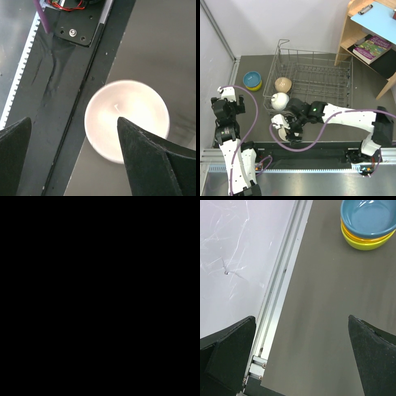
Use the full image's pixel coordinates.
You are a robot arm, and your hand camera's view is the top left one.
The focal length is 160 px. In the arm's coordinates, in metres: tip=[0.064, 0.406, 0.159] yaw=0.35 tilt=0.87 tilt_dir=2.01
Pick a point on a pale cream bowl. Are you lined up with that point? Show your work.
Pale cream bowl: at (104, 118)
Going straight down, the gripper lands at: (83, 108)
Gap right in the picture ≈ 0.036 m
Gap up in the picture ≈ -0.011 m
Picture right, in the arm's axes = (cos(yaw), sin(yaw)) = (cos(0.35), sin(0.35)) = (0.939, 0.343)
Picture up, in the arm's axes = (-sin(yaw), cos(yaw)) = (-0.343, 0.939)
Move = gap right · picture right + gap up · picture up = 0.036 · (0.939, 0.343) + (-0.011) · (-0.343, 0.939) = (0.038, 0.002) m
New position = tip + move = (0.064, 0.406) + (0.038, 0.002) = (0.102, 0.408) m
Distance to move = √(0.038² + 0.002²) = 0.038 m
Lined up (within 0.02 m)? 0.038 ≥ 0.02, so no
